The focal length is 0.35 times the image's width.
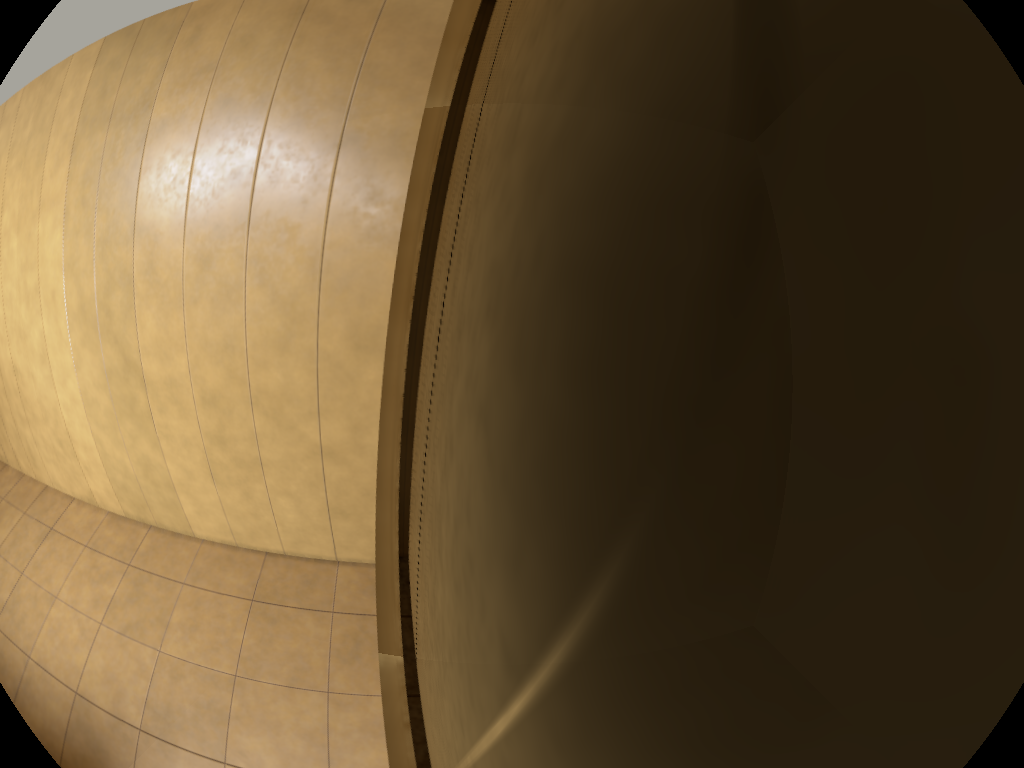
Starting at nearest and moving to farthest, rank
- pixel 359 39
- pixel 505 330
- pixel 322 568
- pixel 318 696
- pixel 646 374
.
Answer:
pixel 646 374, pixel 505 330, pixel 359 39, pixel 318 696, pixel 322 568

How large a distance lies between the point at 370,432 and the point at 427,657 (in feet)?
3.165

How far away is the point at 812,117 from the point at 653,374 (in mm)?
71

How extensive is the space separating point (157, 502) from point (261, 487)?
86.4cm

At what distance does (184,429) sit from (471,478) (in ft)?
5.774

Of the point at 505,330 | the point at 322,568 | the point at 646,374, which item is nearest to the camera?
the point at 646,374

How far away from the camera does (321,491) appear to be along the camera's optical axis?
1482 millimetres

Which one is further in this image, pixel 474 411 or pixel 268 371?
pixel 268 371

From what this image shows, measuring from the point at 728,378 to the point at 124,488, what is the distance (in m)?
2.679

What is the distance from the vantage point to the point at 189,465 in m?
1.243

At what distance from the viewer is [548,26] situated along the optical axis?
0.186 metres

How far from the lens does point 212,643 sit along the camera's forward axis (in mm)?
923

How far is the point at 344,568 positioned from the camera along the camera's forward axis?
1.651 metres

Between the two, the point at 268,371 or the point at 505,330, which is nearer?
the point at 505,330

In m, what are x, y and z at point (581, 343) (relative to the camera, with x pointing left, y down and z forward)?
(-0.025, -0.014, 0.124)

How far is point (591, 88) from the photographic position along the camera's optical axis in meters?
0.121

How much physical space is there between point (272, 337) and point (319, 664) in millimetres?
1446

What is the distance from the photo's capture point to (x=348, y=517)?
1577 millimetres

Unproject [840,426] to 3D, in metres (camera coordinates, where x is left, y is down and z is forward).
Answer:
(-0.050, 0.006, 0.037)

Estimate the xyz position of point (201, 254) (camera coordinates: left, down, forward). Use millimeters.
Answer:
(1195, -499, 942)

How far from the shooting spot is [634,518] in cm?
8.5

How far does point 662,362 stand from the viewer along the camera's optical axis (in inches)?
3.23
